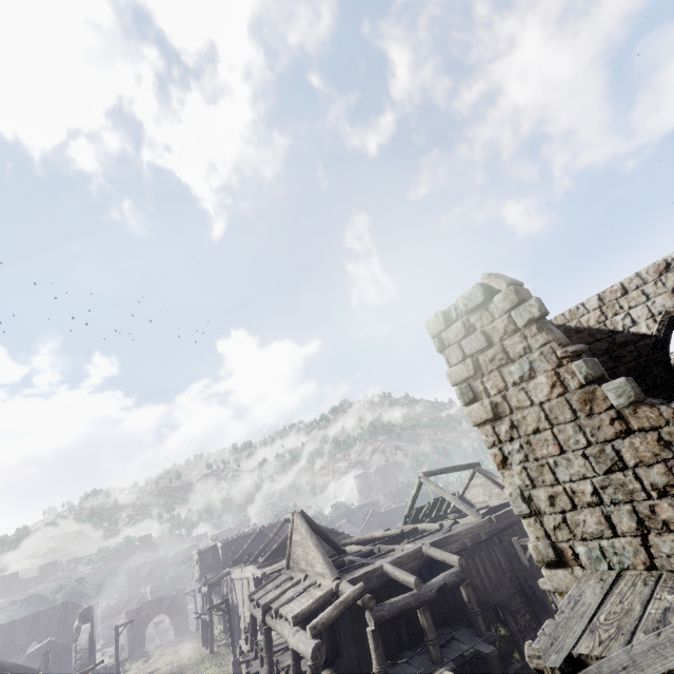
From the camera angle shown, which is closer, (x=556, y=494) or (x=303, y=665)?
(x=556, y=494)

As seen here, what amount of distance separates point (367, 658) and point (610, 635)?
13.7 m

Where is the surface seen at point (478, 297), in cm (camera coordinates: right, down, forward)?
(276, -77, 657)

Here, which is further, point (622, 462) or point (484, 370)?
point (484, 370)

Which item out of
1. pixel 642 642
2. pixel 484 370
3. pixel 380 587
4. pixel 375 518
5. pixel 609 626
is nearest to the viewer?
pixel 642 642

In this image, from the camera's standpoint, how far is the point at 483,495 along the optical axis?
80.4 feet

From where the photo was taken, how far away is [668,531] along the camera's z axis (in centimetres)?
451

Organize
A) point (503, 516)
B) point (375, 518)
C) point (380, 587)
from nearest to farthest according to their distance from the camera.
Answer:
1. point (380, 587)
2. point (503, 516)
3. point (375, 518)

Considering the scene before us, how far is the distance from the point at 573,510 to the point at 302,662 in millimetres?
17149

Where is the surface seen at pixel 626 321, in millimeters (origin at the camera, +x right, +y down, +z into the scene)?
(7895, -417, 9203)

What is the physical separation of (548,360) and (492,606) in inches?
655

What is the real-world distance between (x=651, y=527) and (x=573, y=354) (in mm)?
2517

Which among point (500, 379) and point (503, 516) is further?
point (503, 516)

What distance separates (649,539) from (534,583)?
14.6 meters

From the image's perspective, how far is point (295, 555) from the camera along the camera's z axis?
19844mm

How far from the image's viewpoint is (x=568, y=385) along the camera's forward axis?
17.9ft

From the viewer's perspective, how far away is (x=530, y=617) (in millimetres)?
16391

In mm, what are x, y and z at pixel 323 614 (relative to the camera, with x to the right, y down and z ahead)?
(-471, 9939, 12070)

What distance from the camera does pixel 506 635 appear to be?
58.4 feet

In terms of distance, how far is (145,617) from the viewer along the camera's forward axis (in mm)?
46625

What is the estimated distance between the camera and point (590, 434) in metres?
5.20

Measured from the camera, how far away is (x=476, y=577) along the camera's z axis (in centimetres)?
1658

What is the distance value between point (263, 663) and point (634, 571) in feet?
63.2
